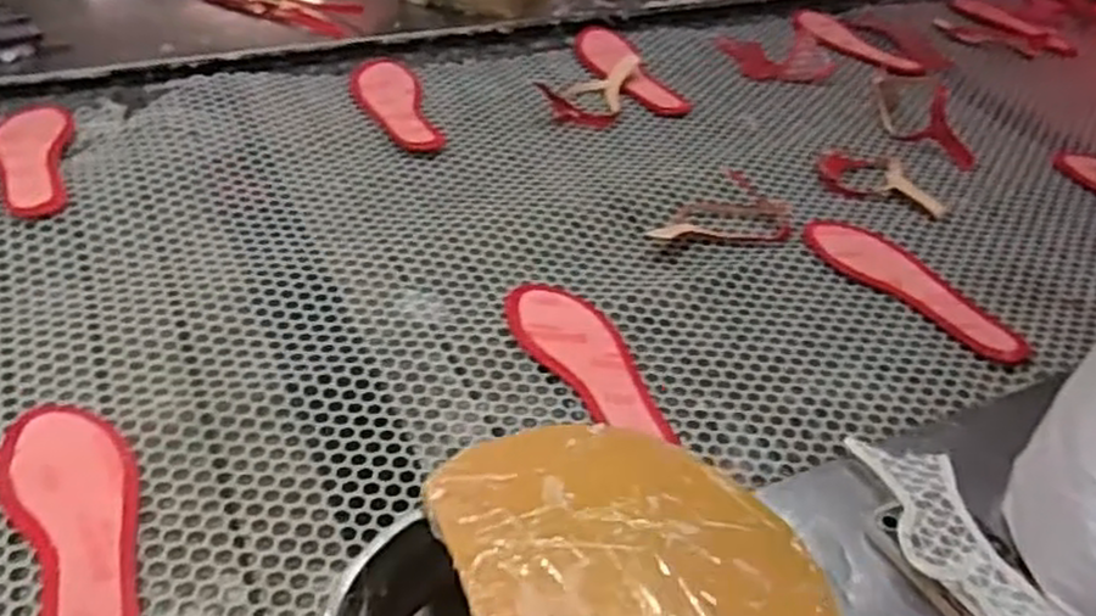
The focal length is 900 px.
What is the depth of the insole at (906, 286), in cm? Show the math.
Endpoints: (808, 223), (1030, 356)
Real span ≈ 25.0 cm
Span in pixels = sqrt((1030 - 808)^2 + (356 - 223)^2) = 259 px
Depth = focal length * real span / span in pixels = 900 * 25.0 / 259 = 86.9 cm
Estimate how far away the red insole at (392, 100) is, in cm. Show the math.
Endpoints: (362, 63), (442, 149)
Real span ≈ 14.1 cm
Span in pixels = sqrt((442 - 362)^2 + (149 - 63)^2) = 117 px
Depth = focal length * real span / span in pixels = 900 * 14.1 / 117 = 108.5 cm
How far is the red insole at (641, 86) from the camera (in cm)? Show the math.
Endpoints: (576, 34), (690, 109)
Real span ≈ 18.1 cm
Span in pixels = sqrt((690 - 576)^2 + (109 - 34)^2) = 136 px
Depth = focal length * real span / span in pixels = 900 * 18.1 / 136 = 119.8 cm
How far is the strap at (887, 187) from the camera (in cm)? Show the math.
Endpoints: (817, 171), (946, 207)
Real span ≈ 15.3 cm
Span in pixels = sqrt((946 - 817)^2 + (207 - 171)^2) = 134 px
Depth = focal length * real span / span in pixels = 900 * 15.3 / 134 = 102.8 cm
